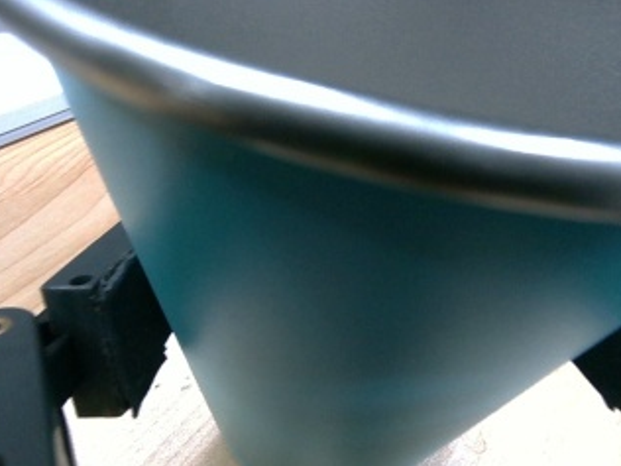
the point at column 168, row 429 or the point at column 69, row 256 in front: point at column 168, row 429
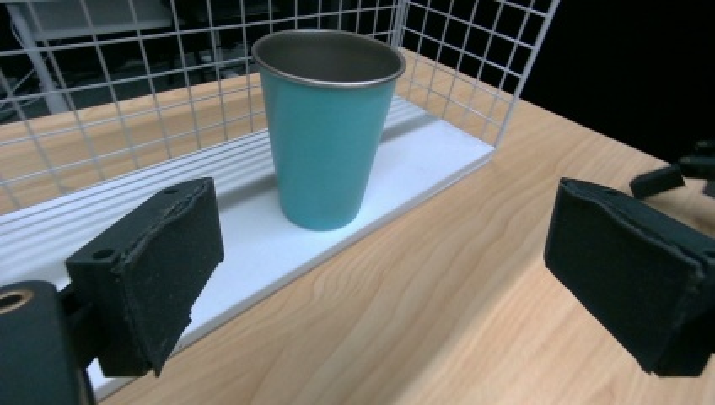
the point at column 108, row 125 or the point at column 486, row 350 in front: point at column 486, row 350
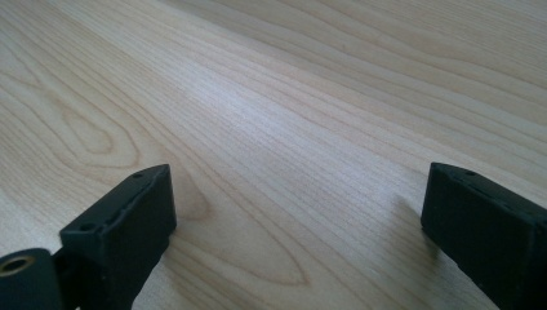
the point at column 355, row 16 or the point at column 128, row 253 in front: point at column 128, row 253
